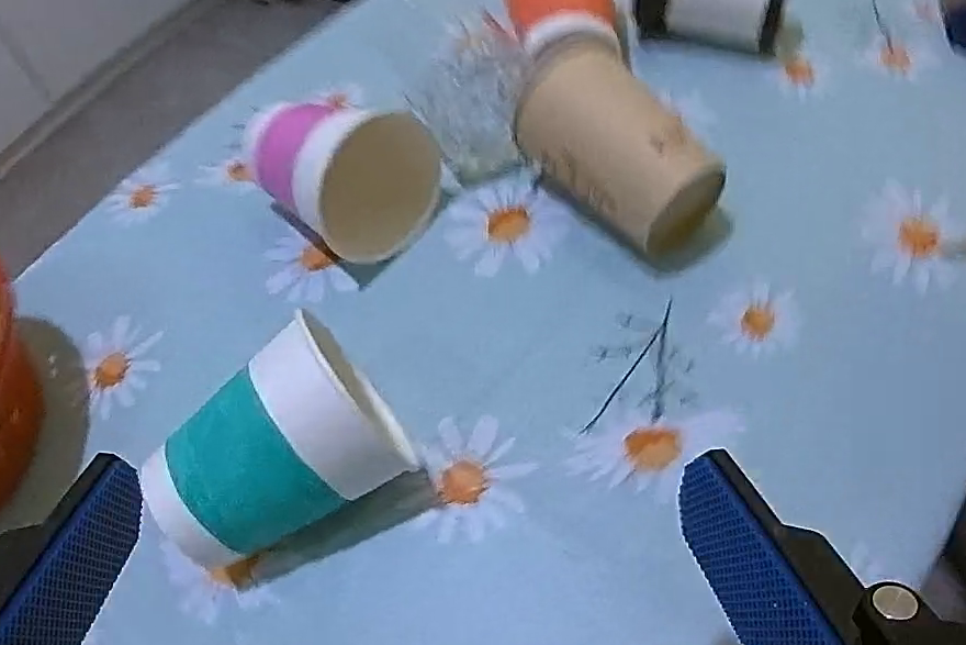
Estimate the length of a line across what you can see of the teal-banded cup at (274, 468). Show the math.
Physical span ≈ 5.9 cm
Endpoints: (216, 394), (316, 521)
Apparent span = √((316 - 216)² + (521 - 394)²) = 162 px
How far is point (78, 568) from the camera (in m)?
0.08
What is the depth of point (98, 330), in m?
0.37
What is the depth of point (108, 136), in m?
1.34
